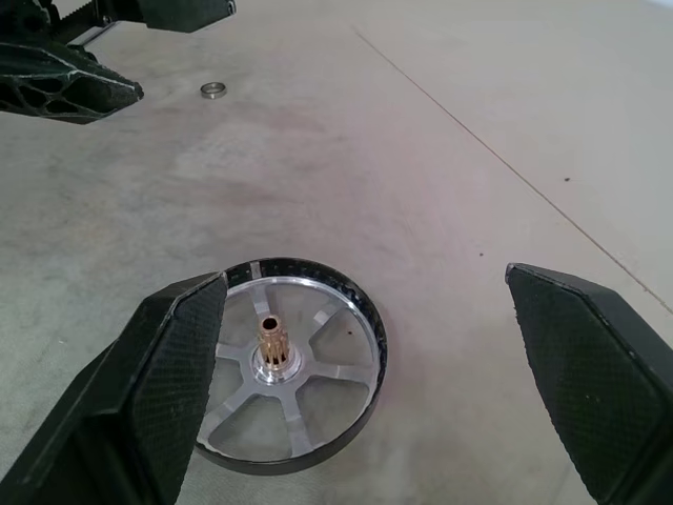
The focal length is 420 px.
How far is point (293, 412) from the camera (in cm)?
15.5
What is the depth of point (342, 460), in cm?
14.4
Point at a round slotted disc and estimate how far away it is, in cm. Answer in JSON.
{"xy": [277, 420], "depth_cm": 15.3}
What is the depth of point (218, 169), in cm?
26.0
